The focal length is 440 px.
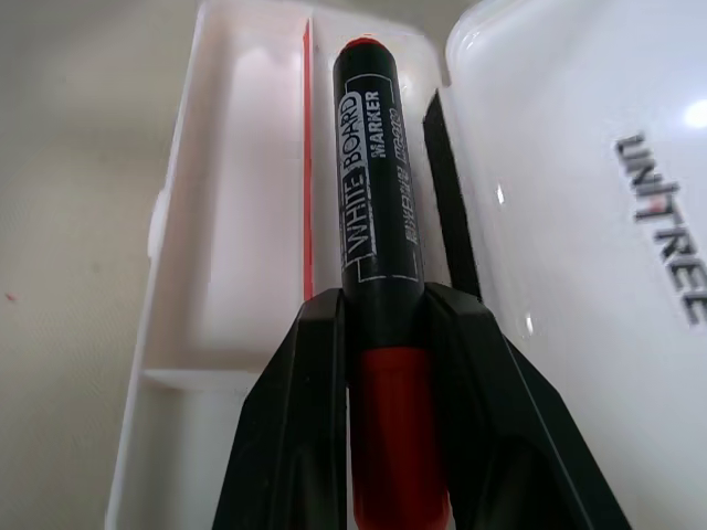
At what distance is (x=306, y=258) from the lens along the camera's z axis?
0.126 meters

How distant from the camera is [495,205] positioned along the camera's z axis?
0.133m

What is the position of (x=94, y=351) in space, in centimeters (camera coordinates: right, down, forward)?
(-6.1, 2.1, 10.4)

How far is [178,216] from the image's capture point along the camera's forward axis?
125 mm

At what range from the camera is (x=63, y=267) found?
113 mm

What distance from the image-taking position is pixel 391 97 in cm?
11.1

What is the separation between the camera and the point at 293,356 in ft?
0.225

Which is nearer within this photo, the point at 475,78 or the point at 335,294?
the point at 335,294

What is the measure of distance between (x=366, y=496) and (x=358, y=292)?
0.122ft

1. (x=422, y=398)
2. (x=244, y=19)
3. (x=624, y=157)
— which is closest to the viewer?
(x=422, y=398)

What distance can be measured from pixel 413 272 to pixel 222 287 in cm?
5.4

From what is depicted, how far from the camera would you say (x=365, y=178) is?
0.099m

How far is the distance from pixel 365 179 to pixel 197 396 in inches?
2.53

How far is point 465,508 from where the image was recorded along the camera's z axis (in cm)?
6.5

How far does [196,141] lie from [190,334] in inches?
2.52

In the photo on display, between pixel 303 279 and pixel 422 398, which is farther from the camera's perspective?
pixel 303 279

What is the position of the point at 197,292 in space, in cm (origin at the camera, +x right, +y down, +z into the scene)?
(-4.0, 0.7, 11.5)

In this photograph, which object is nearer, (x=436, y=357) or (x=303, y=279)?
(x=436, y=357)

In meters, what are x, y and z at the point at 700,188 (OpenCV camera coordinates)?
(0.082, -0.018, 0.099)

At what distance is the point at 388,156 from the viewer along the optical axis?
0.102 meters

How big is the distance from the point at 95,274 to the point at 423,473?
95 millimetres

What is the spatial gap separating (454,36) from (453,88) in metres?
0.023

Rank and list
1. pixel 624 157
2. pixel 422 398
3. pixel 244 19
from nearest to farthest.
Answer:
pixel 422 398 → pixel 624 157 → pixel 244 19
